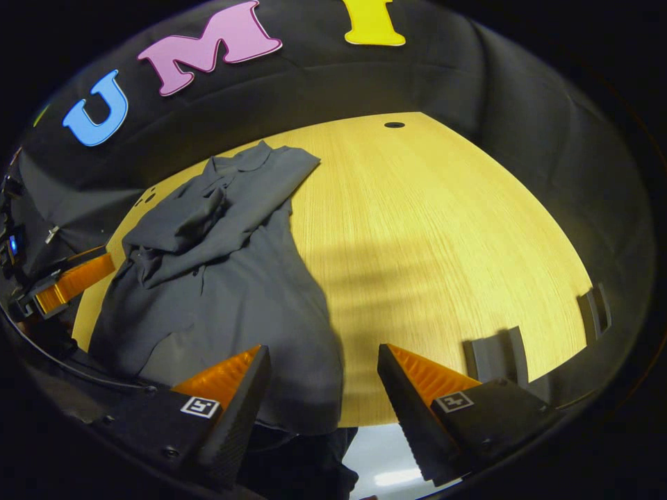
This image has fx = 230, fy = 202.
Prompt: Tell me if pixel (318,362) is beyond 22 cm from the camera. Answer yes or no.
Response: no

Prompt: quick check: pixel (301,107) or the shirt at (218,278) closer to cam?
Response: the shirt at (218,278)

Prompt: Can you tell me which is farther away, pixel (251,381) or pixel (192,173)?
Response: pixel (192,173)

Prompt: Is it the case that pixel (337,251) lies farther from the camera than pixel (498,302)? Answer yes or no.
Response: yes

